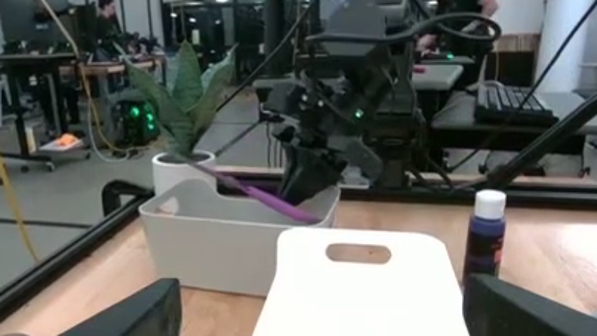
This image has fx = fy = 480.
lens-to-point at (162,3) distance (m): 4.8
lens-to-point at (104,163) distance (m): 4.2
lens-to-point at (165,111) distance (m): 0.7
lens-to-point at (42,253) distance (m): 2.5
